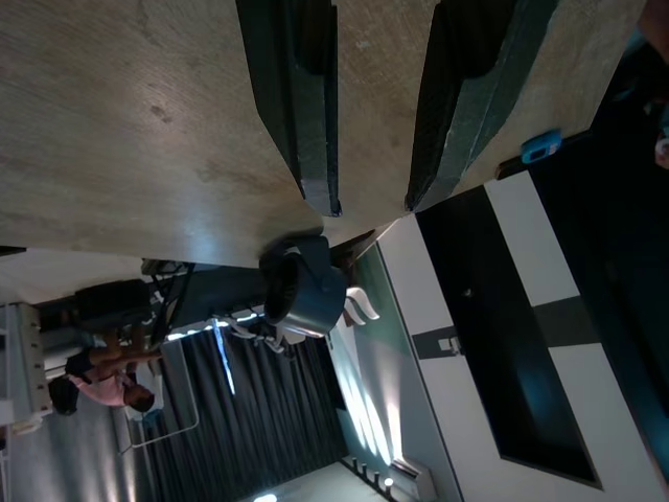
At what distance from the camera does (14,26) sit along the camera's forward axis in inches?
8.24

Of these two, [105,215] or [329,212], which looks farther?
[105,215]

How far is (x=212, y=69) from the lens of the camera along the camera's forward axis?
0.897 feet

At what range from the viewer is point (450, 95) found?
7.0 cm

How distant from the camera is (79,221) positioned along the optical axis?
49.4cm

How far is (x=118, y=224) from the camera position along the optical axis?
0.534 m

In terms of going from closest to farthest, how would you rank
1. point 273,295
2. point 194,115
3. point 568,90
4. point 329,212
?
point 329,212 → point 194,115 → point 568,90 → point 273,295

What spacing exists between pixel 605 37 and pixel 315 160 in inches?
16.19

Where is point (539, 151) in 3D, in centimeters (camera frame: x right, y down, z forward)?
(30.8, -16.4, 61.6)

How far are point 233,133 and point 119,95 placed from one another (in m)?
0.103

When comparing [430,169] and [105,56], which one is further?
[105,56]

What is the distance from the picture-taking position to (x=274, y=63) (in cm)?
6.5

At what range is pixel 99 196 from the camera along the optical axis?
43.7cm

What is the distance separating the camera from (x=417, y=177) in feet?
0.315

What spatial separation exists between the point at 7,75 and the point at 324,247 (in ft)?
2.089

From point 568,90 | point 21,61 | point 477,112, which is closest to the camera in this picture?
point 477,112

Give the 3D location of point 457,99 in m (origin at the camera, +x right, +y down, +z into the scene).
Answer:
(0.021, -0.027, 0.070)

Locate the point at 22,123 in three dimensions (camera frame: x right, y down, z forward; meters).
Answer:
(-0.222, -0.096, 0.288)

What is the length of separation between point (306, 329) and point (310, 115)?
0.827 metres

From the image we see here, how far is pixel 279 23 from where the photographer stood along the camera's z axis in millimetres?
60

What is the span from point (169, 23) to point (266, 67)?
206 mm

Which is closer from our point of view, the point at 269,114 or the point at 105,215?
the point at 269,114

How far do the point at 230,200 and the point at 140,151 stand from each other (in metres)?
0.179
